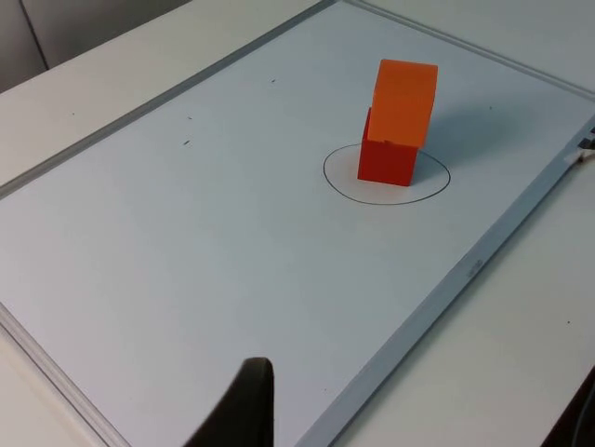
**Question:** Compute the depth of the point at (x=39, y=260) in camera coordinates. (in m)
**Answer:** Roughly 0.49 m.

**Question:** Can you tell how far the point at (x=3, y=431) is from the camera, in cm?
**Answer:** I'd estimate 39 cm.

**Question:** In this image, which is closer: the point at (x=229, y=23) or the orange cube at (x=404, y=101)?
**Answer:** The nearer one is the orange cube at (x=404, y=101).

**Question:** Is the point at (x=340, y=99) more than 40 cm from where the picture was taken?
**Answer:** yep

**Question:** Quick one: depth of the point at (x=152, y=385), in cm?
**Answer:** 41 cm, roughly.

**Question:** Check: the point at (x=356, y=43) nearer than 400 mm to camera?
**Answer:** nope

